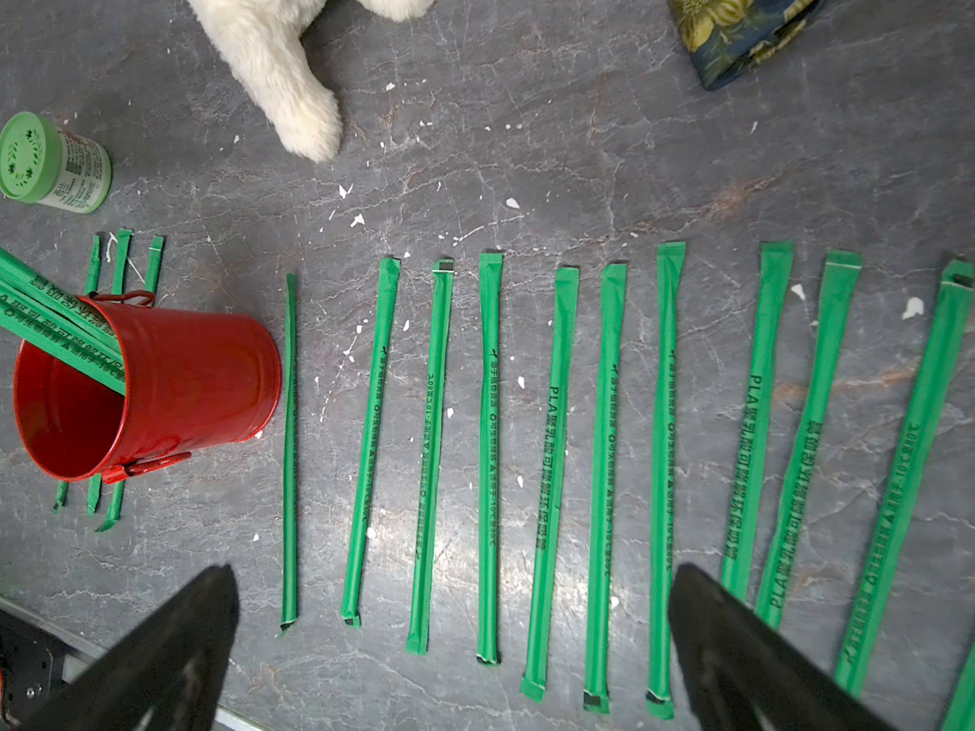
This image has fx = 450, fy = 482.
<question>Give the distance from the end effector fingertips to the dark floral cloth seen at 747,1. In inches, please.</question>
<answer>About 11.1 inches.</answer>
